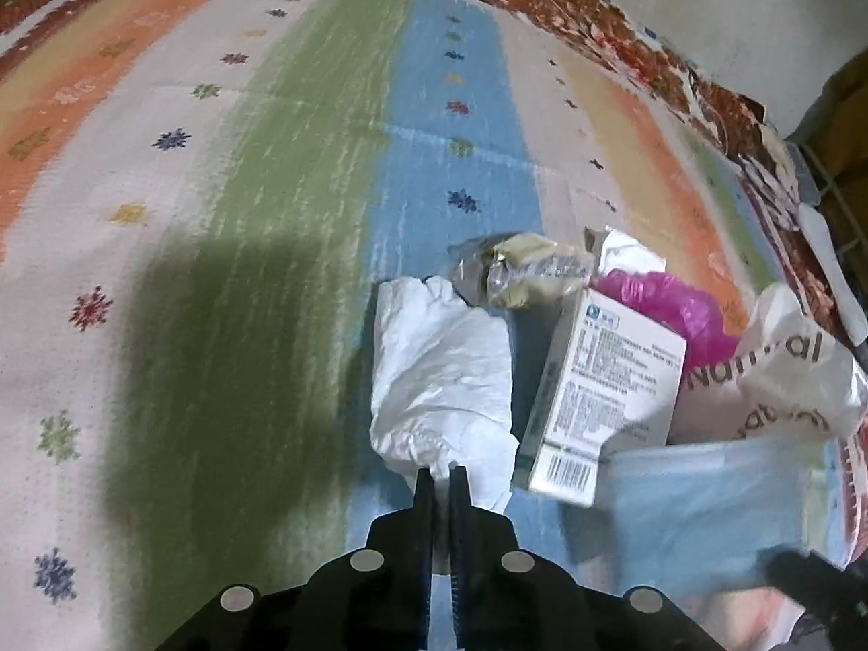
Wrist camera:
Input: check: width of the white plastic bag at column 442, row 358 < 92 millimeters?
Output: yes
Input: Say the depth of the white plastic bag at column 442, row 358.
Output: ~0.148 meters
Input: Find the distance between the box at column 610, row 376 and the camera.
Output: ~0.184 meters
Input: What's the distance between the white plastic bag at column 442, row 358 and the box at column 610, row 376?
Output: ~0.088 meters
